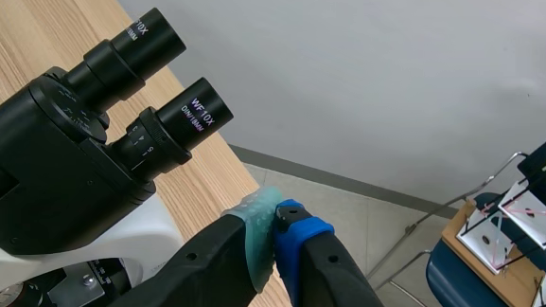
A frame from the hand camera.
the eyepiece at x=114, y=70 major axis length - 6.6 centimetres
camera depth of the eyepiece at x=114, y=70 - 21.1 centimetres
